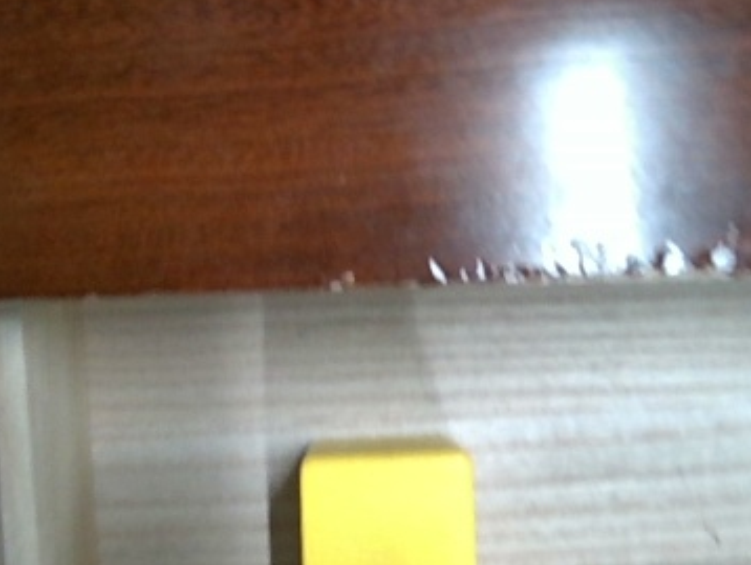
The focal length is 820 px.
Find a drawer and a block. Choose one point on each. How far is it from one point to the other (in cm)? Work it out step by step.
Drawer: at (630, 427), depth ~ 27.9 cm
Block: at (391, 532), depth ~ 23.0 cm
Difference in the image plane ~ 8.8 cm
Depth difference = 27.9 - 23.0 = 4.9 cm
Total distance = sqrt(difference in the image plane**2 + depth difference**2) = sqrt(8.8**2 + 4.9**2) = 10.1 cm
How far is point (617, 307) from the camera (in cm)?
27.8
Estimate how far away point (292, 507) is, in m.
0.28
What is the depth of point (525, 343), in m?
0.28
